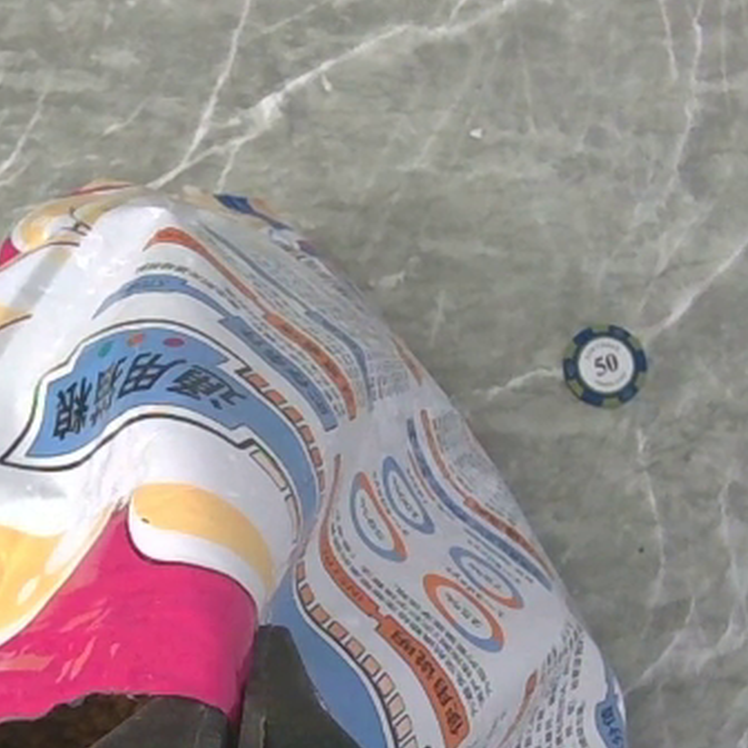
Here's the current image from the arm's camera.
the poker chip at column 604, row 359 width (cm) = 4.0
